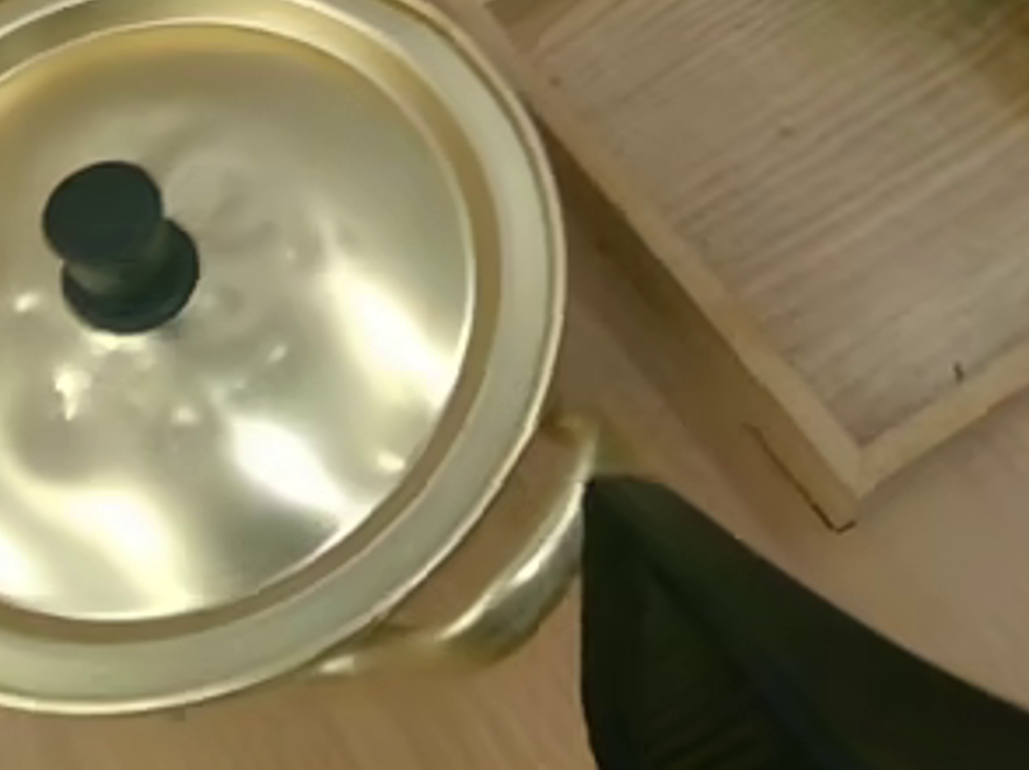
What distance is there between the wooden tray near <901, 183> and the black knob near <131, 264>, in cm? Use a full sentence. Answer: Taking depth into account, the wooden tray near <901, 183> and the black knob near <131, 264> are 19.4 cm apart.
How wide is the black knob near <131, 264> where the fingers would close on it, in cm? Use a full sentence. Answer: The breadth of the black knob near <131, 264> is about 2.2 cm.
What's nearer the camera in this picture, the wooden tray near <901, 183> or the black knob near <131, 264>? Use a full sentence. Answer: Comparing the wooden tray near <901, 183> and the black knob near <131, 264>, the smaller distance from the camera belongs to the black knob.
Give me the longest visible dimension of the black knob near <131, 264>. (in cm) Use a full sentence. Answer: Taking its longest dimension, the black knob near <131, 264> measures about 3.3 cm.
